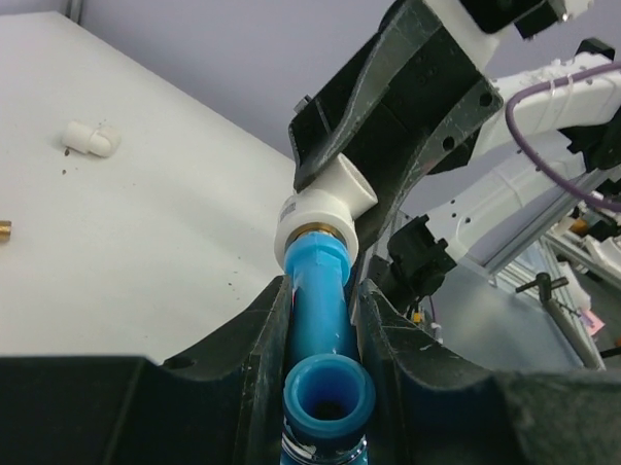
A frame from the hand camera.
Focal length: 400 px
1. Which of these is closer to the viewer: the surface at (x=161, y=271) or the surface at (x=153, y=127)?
The surface at (x=161, y=271) is nearer.
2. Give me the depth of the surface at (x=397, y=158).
It's roughly 228 millimeters from the lens.
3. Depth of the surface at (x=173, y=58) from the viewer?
830 millimeters, roughly.
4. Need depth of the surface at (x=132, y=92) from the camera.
Approximately 714 millimeters.
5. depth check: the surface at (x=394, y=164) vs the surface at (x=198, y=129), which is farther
Probably the surface at (x=198, y=129).
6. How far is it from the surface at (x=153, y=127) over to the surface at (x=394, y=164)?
I'd say 557 millimeters.
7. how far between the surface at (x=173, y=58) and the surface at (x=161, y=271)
Close to 548 millimeters.
